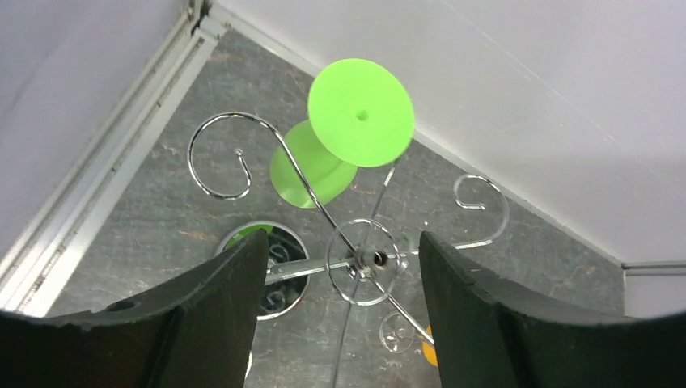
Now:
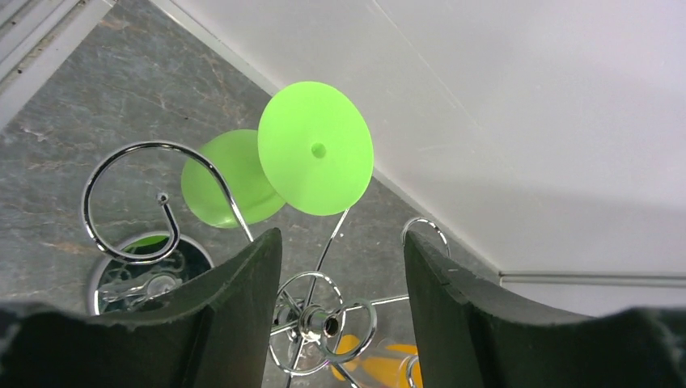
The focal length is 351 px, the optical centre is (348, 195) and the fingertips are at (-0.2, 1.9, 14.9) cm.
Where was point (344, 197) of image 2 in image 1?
[386, 151]
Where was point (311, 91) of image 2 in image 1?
[353, 67]
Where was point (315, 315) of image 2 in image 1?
[367, 252]
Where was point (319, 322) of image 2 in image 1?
[369, 257]
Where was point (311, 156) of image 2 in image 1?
[354, 120]
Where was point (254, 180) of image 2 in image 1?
[319, 154]
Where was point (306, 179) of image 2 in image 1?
[351, 138]
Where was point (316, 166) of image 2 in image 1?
[360, 127]
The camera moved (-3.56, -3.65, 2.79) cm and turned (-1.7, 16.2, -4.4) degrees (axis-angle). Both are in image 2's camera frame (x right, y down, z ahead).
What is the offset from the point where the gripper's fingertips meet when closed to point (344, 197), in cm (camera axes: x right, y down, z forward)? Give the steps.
In image 1: (386, 151)
Lens distortion: small
Without the rotation = (386, 151) rotated by (1.7, -16.2, 4.4) degrees = (290, 139)
Shift in y = 139 - 197 = -58 px
Pixels from centre = 139 - 195 = -56 px
Depth = (focal length * move down - pixels from centre * move ahead) / shift = (351 * (-3.65) - (-56) * 2.79) / (-58) = (-1281.15 - (-156.24)) / (-58) = -1124.91 / (-58) = 19.4 cm
Right of the camera = (x - centre x) * depth / focal length = (344 - 348) * 19.4 / 351 = -0.2 cm
Down from the camera = (y - centre y) * depth / focal length = (197 - 195) * 19.4 / 351 = 0.1 cm
Offset = (right, down, depth) - fingertips = (-0.2, 0.1, 19.4) - (-0.2, 1.9, 14.9) = (0.0, -1.8, 4.5) cm
Between the fingers? no
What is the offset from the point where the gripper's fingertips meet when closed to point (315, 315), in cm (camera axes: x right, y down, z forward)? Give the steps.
In image 1: (367, 252)
Lens distortion: small
Without the rotation = (367, 252) rotated by (1.7, -16.2, 4.4) degrees = (262, 240)
Shift in y = 240 - 315 = -75 px
Pixels from centre = 240 - 195 = 45 px
Depth = (focal length * move down - pixels from centre * move ahead) / shift = (351 * (-3.65) - 45 * 2.79) / (-75) = (-1281.15 - 125.55) / (-75) = -1406.7 / (-75) = 18.8 cm
Right of the camera = (x - centre x) * depth / focal length = (315 - 348) * 18.8 / 351 = -1.8 cm
Down from the camera = (y - centre y) * depth / focal length = (315 - 195) * 18.8 / 351 = 6.4 cm
Offset = (right, down, depth) - fingertips = (-1.8, 6.4, 18.8) - (-0.2, 1.9, 14.9) = (-1.6, 4.5, 3.9) cm
Between the fingers? no
